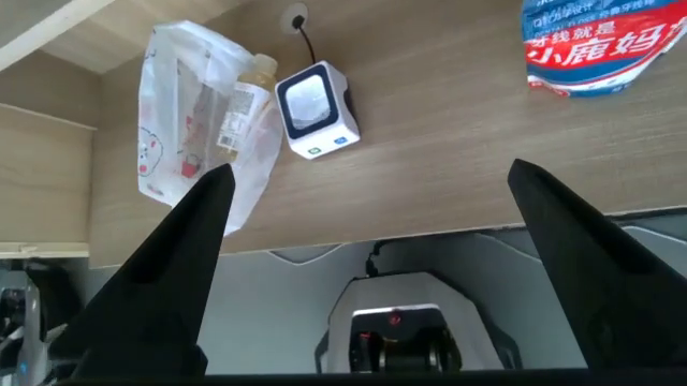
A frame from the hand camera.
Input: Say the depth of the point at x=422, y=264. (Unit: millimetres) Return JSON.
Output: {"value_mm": 1181}
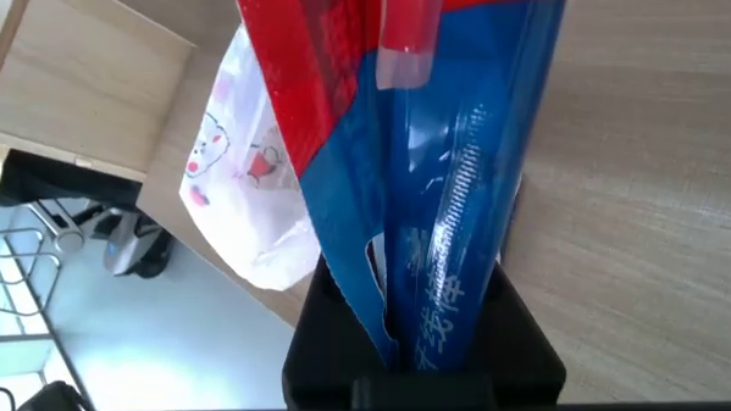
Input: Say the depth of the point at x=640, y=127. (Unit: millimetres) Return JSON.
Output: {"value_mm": 326}
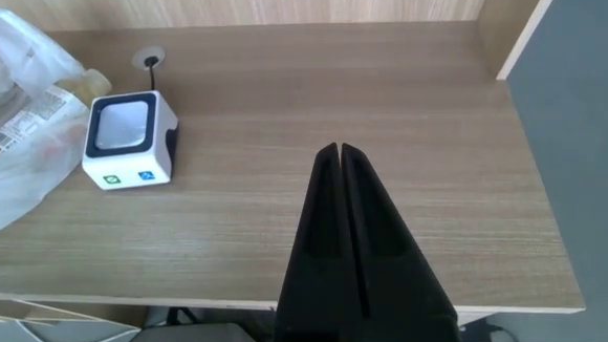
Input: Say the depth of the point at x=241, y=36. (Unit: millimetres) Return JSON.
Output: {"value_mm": 619}
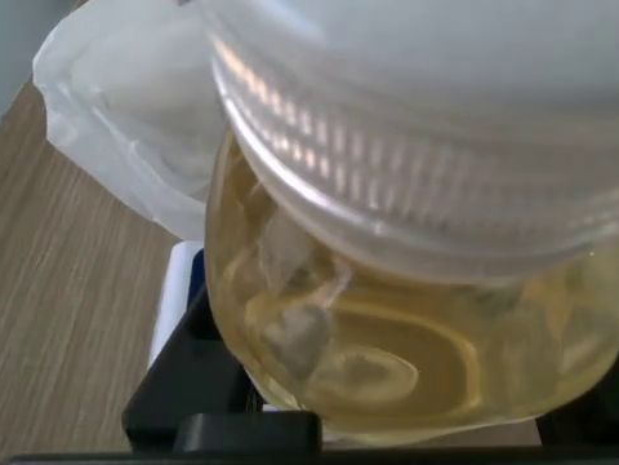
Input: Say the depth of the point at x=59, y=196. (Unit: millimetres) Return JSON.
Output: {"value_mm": 293}
